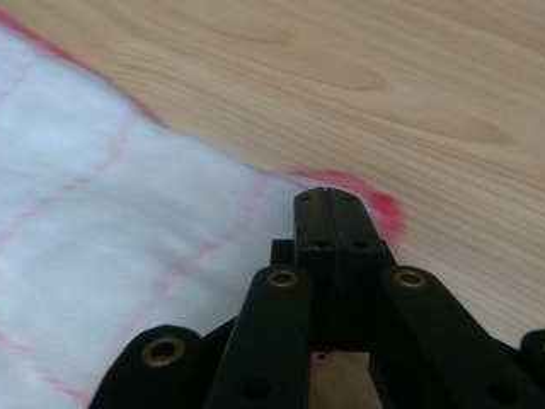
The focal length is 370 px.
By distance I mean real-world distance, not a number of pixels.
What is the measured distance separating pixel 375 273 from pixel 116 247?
78mm

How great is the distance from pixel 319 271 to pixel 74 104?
4.35 inches

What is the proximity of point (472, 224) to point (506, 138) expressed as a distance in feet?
0.130

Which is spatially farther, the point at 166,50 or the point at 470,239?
the point at 166,50

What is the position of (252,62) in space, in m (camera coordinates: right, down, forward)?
(-0.008, -0.055, 0.144)

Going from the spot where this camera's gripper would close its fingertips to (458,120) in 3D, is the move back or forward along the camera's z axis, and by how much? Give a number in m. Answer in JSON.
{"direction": "forward", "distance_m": 0.023}

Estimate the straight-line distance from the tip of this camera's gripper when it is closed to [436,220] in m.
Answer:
0.041

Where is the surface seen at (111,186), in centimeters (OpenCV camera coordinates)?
(-5.2, -0.6, 12.1)

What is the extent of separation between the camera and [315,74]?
0.143 m

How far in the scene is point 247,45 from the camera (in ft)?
0.485

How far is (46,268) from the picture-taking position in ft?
0.361

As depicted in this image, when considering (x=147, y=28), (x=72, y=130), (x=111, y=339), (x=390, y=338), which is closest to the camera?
(x=390, y=338)

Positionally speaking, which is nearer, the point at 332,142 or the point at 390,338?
the point at 390,338

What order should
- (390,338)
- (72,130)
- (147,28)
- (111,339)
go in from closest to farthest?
(390,338) → (111,339) → (72,130) → (147,28)

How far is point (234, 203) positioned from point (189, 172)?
0.061ft

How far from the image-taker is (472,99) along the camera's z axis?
0.457 feet

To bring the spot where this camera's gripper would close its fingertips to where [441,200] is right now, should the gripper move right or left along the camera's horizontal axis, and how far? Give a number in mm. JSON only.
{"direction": "right", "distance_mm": 43}

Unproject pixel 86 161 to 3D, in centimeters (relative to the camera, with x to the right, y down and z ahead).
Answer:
(-6.2, -1.4, 12.5)

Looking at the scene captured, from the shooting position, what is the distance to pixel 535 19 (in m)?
0.159

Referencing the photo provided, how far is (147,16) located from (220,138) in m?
0.068

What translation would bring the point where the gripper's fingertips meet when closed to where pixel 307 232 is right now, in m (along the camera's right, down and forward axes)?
(-0.005, -0.002, -0.029)

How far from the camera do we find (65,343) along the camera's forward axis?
0.102m

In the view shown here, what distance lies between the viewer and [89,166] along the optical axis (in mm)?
124

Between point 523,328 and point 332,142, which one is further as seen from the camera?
point 332,142

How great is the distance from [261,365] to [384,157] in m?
0.094

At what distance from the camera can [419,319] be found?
0.196 ft

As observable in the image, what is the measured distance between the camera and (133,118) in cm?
13.2
